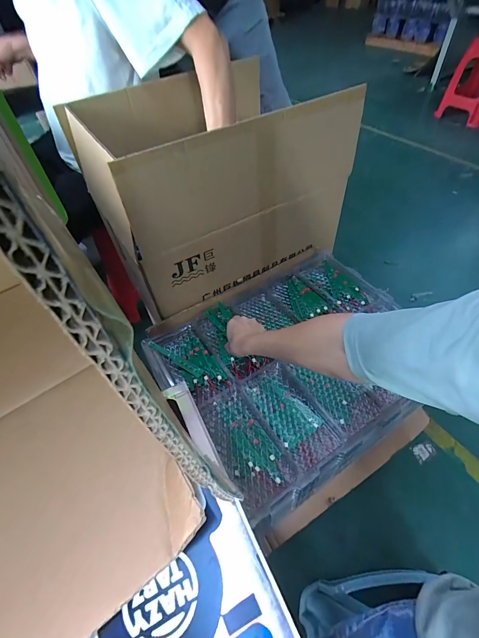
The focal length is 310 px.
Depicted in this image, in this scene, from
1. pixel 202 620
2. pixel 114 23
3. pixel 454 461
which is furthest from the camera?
pixel 454 461

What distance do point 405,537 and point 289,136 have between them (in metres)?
1.015

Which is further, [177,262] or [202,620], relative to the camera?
[177,262]

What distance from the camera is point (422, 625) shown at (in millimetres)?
322

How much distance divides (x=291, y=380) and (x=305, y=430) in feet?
0.335

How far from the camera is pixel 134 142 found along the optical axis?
0.792 metres

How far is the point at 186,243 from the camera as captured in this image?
62.8 cm

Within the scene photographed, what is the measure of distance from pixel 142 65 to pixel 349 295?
687mm

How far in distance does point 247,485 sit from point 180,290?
16.09 inches

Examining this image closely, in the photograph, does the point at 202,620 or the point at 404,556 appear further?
the point at 404,556

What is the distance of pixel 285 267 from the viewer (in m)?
0.818

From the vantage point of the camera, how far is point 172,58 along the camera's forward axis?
70.4cm

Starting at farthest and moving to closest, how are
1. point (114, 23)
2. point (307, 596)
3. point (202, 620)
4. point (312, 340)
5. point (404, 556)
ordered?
point (404, 556), point (307, 596), point (114, 23), point (312, 340), point (202, 620)

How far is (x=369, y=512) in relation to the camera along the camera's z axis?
864 mm

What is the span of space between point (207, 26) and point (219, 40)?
0.110 ft

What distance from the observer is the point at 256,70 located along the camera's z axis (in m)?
0.854

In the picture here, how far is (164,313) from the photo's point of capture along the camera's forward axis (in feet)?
2.360

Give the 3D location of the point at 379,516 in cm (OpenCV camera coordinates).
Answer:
(38.4, 54.3, 85.8)

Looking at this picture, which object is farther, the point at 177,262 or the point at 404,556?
the point at 404,556

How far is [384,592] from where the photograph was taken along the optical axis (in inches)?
24.13

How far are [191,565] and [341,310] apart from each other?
2.130 ft

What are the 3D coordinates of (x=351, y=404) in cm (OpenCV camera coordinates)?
(21.8, 16.7, 60.8)

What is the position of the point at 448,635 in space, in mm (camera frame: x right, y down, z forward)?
(205, 311, 307)
